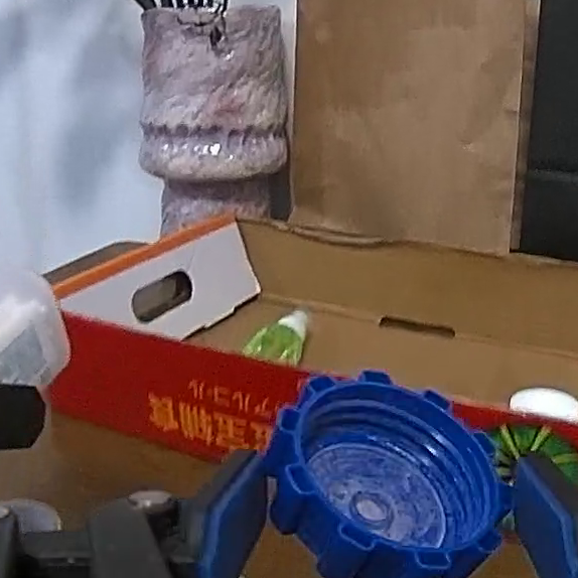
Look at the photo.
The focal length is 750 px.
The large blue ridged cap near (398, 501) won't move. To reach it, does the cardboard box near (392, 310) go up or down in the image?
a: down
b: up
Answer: a
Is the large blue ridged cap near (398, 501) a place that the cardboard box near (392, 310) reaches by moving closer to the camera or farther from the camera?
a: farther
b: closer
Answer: b
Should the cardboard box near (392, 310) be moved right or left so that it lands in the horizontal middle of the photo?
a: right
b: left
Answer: b
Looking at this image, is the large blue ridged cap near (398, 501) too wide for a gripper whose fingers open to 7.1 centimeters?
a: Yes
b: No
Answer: b
